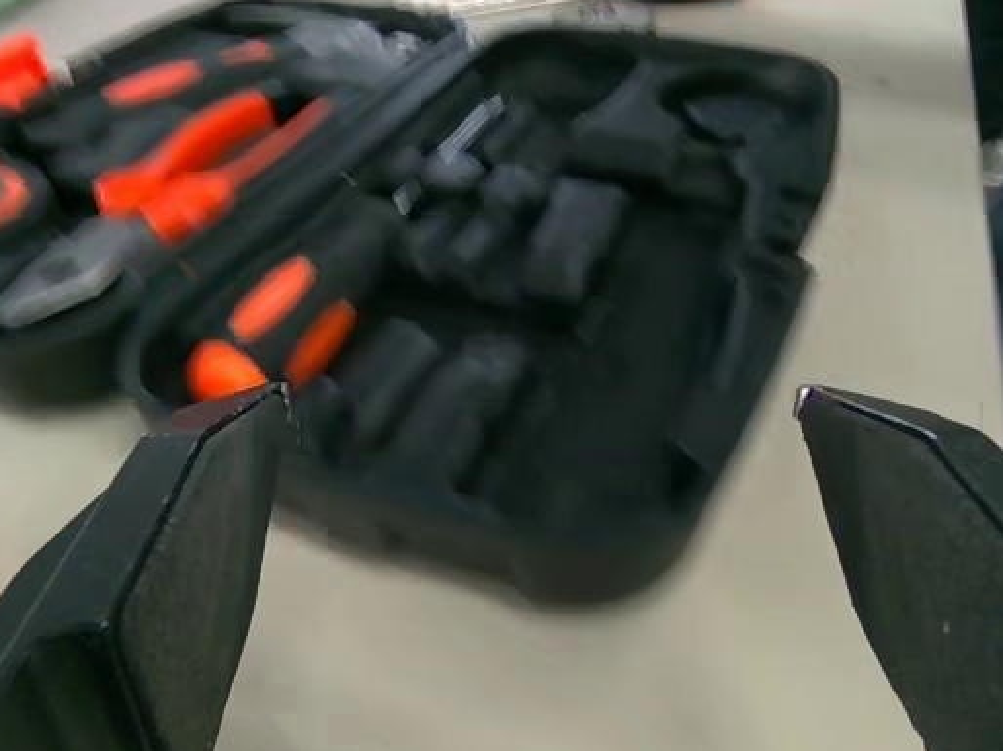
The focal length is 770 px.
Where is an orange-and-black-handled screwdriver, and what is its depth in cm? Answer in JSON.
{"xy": [295, 320], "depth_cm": 19.5}
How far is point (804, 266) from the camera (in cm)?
19.5
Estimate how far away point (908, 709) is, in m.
0.078
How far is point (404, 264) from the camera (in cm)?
22.4
